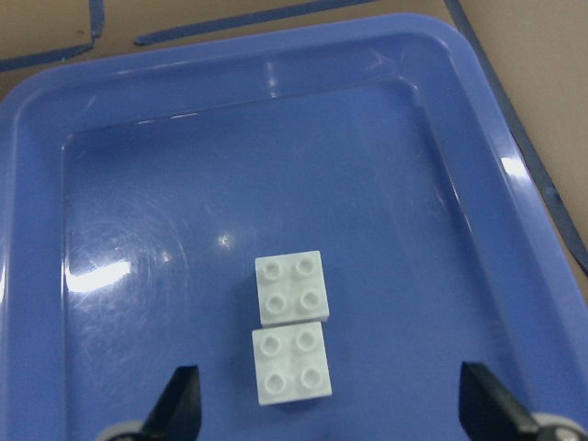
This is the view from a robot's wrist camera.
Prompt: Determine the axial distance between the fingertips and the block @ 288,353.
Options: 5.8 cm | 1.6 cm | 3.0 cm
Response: 3.0 cm

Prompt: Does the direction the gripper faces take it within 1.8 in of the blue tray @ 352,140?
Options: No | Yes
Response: No

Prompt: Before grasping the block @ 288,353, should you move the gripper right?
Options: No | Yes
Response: No

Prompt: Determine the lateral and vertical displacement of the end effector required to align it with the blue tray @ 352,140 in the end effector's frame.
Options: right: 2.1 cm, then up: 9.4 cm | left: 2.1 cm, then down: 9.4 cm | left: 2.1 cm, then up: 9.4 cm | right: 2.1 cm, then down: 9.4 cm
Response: right: 2.1 cm, then up: 9.4 cm

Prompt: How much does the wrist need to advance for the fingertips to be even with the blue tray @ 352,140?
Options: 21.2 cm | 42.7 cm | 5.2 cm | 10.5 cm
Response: 10.5 cm

